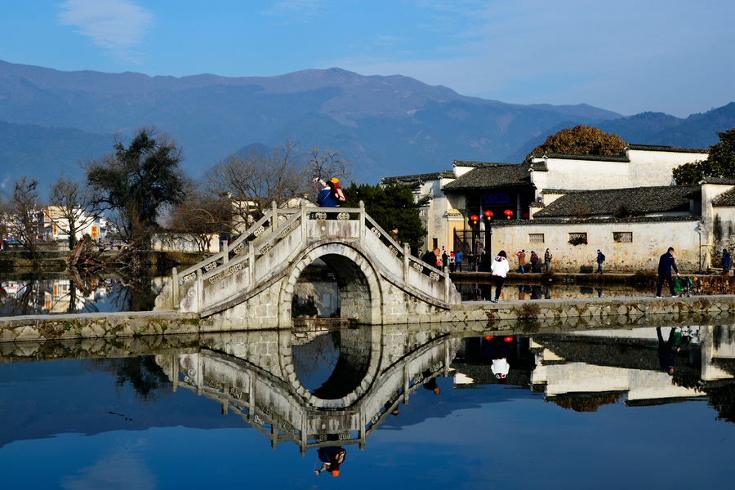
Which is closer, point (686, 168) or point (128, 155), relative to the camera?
point (686, 168)

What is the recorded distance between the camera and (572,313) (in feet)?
71.2

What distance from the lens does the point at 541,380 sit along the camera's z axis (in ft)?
43.1

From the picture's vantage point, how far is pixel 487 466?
858cm

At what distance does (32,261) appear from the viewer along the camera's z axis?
58188 mm

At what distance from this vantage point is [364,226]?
1923 centimetres

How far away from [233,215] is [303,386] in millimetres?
38218

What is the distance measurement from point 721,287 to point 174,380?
20.9 m

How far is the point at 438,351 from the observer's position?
16.2 meters

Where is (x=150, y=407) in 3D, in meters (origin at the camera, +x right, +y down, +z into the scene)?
(-3.40, 2.54, 11.26)

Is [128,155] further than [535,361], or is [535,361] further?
[128,155]

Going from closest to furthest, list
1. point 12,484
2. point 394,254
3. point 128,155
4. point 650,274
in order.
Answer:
point 12,484 → point 394,254 → point 650,274 → point 128,155

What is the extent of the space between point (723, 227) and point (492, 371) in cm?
2712

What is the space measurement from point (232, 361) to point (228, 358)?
0.30m

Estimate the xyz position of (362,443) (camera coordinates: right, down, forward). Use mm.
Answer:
(-70, 2621, 9453)

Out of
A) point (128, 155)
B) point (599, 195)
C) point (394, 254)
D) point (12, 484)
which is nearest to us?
point (12, 484)

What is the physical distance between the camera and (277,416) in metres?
10.6

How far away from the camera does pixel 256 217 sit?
46.4 m

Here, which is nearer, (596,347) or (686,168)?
(596,347)

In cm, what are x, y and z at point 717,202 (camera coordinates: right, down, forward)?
(1757, -211, 3600)

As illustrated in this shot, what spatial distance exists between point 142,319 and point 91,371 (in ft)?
11.6

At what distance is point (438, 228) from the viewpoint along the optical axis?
5447cm

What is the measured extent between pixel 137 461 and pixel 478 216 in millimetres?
45849
